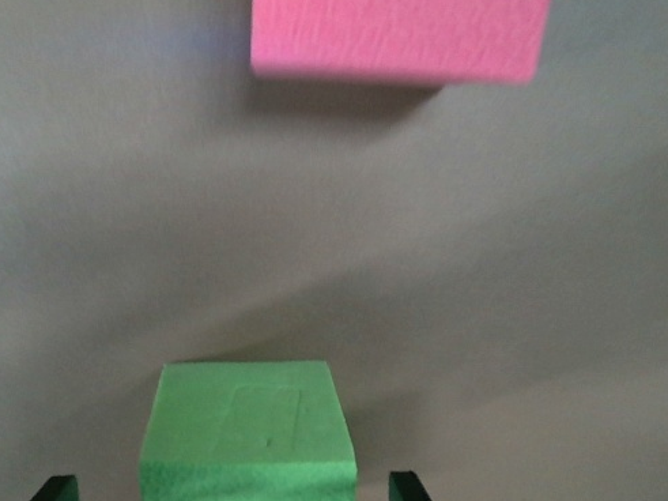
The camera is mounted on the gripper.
The straight-line distance between the gripper tips and the green block at pixel [249, 470] is 0.033 m.
The straight-line distance between the gripper tips and the pink block at pixel [427, 21] is 0.134 m.
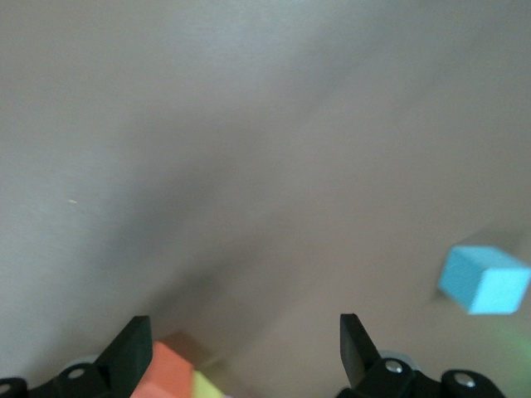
The straight-line distance between the gripper tips and the orange block at pixel [168, 376] is 0.265 m.
